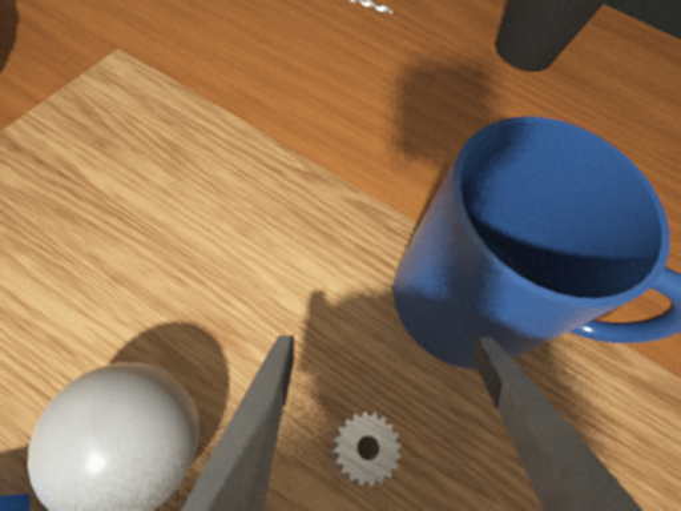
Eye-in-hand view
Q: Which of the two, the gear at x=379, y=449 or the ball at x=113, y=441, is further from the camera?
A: The gear
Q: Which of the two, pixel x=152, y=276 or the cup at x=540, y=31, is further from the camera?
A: The cup at x=540, y=31
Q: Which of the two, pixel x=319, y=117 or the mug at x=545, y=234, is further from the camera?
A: Pixel x=319, y=117
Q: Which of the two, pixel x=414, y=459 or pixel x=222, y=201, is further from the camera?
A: Pixel x=222, y=201
